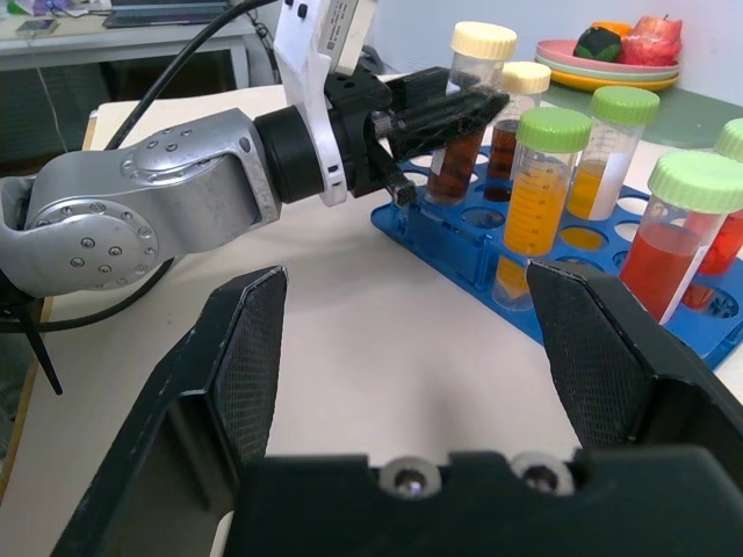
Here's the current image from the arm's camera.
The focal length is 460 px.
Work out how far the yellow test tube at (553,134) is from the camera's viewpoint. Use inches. 8.3 inches
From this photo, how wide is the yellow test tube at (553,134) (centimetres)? 2.7 centimetres
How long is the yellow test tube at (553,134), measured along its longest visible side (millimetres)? 76 millimetres
